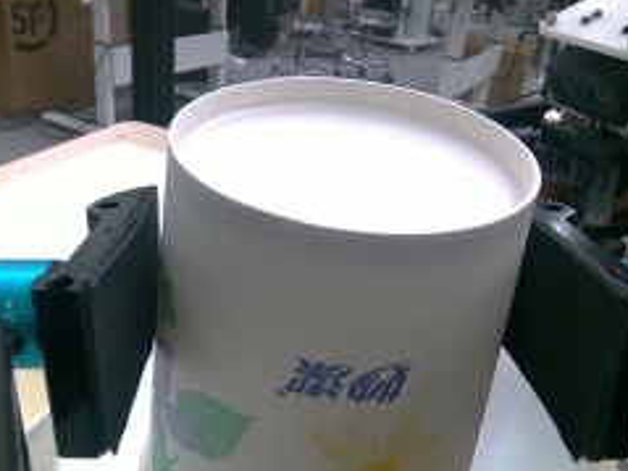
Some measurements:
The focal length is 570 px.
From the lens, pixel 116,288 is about 8.1 cm away.
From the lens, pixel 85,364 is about 7.4 cm away.
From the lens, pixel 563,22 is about 27.5 cm away.
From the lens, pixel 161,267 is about 9.0 cm away.
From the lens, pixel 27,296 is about 8.0 cm away.
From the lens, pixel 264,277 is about 7.4 cm away.
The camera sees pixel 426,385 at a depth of 8.2 cm.
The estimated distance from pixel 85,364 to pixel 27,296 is 1.5 cm.
